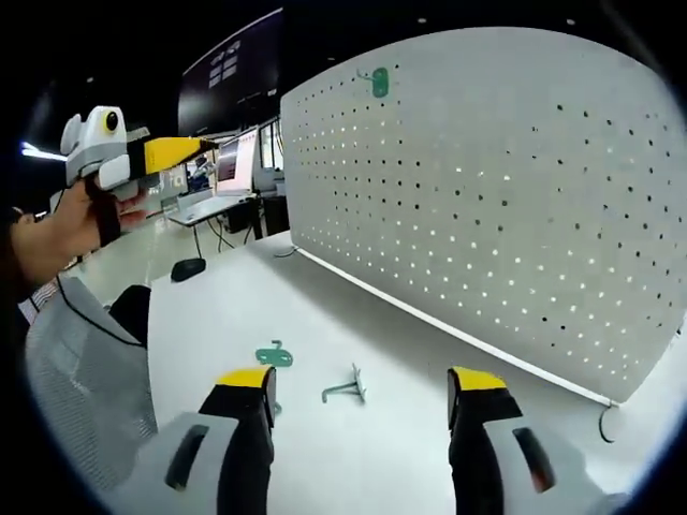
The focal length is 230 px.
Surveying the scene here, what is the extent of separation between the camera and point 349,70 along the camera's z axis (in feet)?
0.791

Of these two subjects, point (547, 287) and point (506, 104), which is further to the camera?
point (547, 287)

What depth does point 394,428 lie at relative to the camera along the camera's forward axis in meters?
0.165

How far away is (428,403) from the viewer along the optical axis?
0.187 m

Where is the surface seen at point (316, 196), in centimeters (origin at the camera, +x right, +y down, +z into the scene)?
(-7.6, -12.3, 40.4)

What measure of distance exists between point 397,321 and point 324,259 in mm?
210

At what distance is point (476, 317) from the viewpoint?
0.241 meters

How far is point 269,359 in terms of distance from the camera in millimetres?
231

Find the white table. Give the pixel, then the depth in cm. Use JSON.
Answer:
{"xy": [215, 311], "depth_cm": 32.2}

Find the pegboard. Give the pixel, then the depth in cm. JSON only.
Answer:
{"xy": [505, 182], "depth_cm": 17.0}

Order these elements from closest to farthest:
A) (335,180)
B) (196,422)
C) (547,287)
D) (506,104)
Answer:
(196,422), (506,104), (547,287), (335,180)

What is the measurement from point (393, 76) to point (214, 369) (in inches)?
16.56

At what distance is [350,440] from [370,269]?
251 mm

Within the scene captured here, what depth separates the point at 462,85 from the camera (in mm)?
157

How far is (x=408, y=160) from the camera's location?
0.242 m

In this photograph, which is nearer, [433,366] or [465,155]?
[465,155]

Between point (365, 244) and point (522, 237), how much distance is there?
0.737 ft

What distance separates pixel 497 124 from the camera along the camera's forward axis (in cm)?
15.2

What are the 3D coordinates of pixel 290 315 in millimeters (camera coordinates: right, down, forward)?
(-99, 79, 320)
